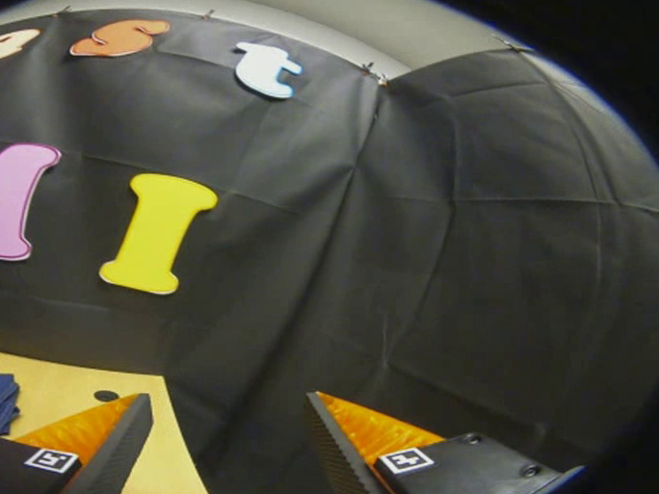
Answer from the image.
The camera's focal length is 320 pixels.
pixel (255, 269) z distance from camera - 0.619 m.
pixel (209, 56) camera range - 0.539 m.
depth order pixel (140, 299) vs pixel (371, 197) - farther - Pixel (371, 197).
